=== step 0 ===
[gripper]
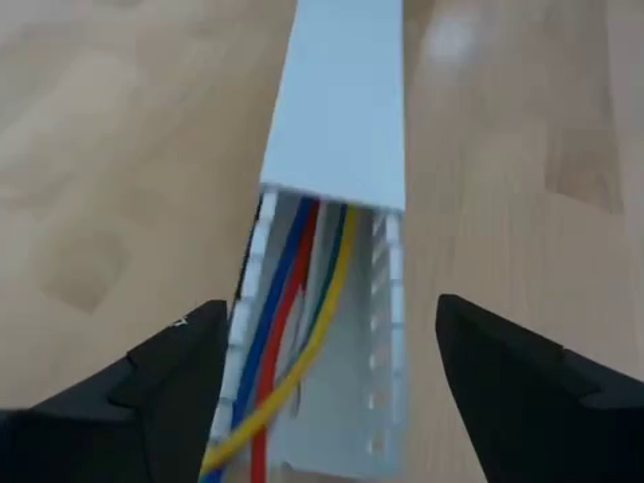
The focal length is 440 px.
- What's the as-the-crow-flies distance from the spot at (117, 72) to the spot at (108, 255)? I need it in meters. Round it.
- 0.12 m or so.
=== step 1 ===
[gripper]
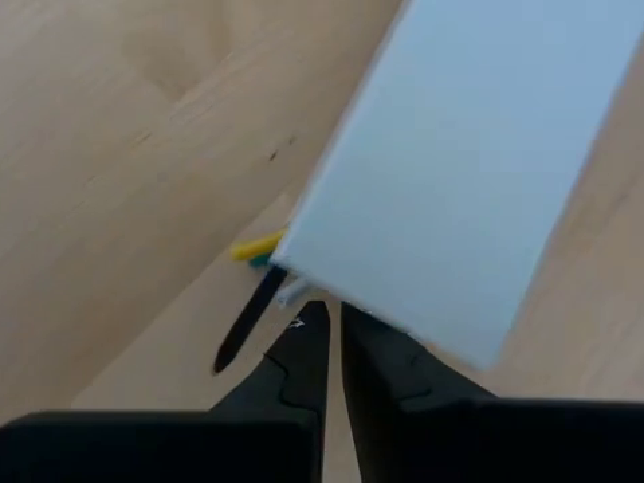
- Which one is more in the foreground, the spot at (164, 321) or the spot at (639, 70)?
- Going with the spot at (164, 321).
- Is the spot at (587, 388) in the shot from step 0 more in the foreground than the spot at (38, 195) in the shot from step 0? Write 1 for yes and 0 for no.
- 1
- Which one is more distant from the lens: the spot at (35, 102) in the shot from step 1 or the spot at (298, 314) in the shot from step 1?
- The spot at (35, 102) in the shot from step 1 is farther.
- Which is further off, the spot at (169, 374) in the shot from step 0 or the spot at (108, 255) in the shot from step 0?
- The spot at (108, 255) in the shot from step 0 is farther.
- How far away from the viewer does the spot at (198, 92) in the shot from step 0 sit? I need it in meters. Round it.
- 0.23 m from the camera.
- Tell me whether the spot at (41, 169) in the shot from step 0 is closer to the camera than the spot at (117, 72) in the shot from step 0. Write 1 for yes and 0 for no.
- 1
